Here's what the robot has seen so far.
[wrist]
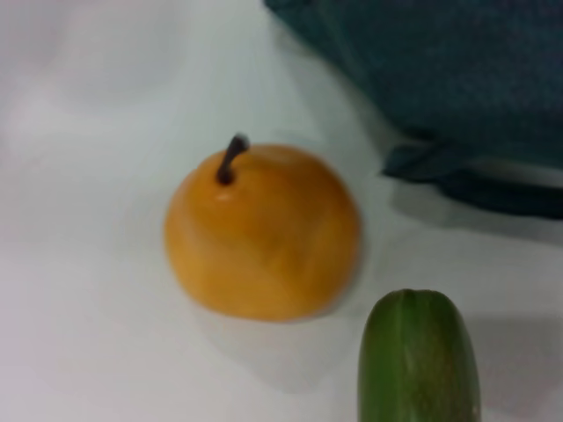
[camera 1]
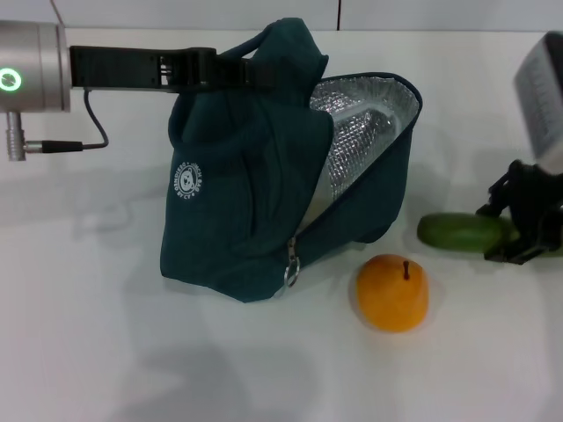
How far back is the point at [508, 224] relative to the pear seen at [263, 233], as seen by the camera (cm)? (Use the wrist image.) The gap is 7.3 cm.
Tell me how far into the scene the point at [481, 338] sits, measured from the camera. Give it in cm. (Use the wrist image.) About 24.5 cm from the camera.
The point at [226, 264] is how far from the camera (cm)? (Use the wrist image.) Around 19.7 cm.
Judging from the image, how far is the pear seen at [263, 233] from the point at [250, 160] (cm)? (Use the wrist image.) Approximately 2.7 cm.
